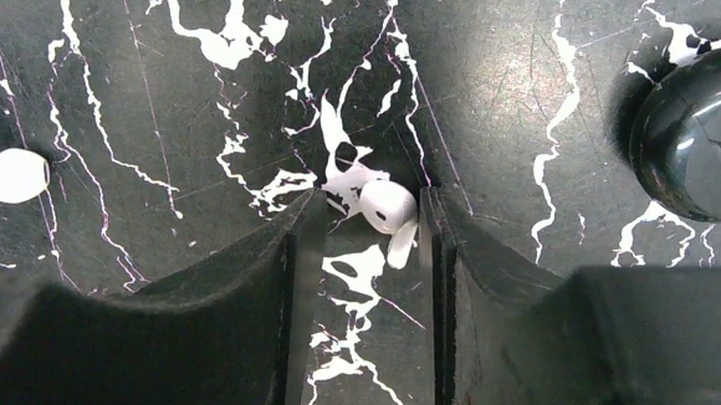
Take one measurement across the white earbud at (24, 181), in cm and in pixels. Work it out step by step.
Actual size ≈ 1.5 cm
Opposite edges: (24, 150), (24, 200)
Size in pixels = 200 − 150 = 50 px
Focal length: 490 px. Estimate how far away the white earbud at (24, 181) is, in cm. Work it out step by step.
Distance = focal length × actual size ÷ size in pixels = 490 × 1.5 ÷ 50 = 14.7 cm
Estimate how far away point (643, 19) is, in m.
0.127
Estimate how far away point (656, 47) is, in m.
0.131
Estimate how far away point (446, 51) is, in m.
0.131
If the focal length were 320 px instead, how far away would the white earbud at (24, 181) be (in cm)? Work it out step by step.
Distance = focal length × actual size ÷ size in pixels = 320 × 1.5 ÷ 50 = 9.6 cm
